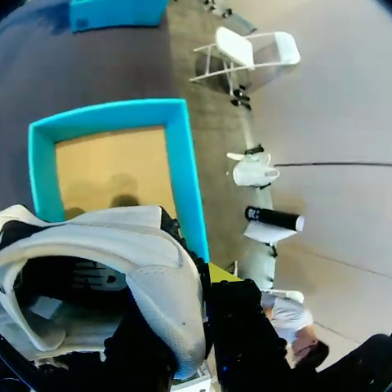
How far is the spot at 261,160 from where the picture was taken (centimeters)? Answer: 131.6cm
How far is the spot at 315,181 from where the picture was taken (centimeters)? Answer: 107.9cm
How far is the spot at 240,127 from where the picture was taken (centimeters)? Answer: 149.3cm
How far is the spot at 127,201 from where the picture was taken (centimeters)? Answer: 39.1cm
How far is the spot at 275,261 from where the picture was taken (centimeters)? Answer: 174.6cm
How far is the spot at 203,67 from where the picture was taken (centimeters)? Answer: 128.3cm
